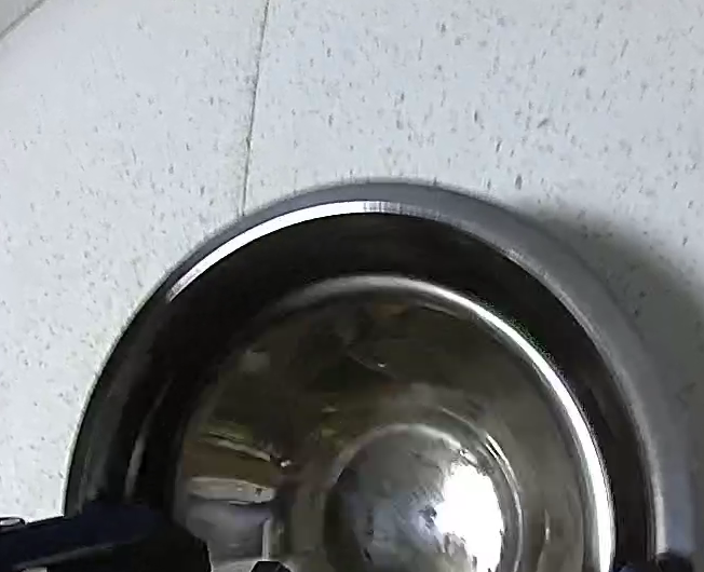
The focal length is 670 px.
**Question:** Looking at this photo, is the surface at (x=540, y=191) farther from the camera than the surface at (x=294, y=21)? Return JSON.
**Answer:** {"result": false}

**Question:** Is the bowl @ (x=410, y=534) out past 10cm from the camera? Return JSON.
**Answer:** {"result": true}

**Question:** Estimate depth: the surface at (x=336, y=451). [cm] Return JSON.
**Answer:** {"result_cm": 18.1}

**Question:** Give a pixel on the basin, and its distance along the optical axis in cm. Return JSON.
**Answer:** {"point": [660, 458], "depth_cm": 11.2}

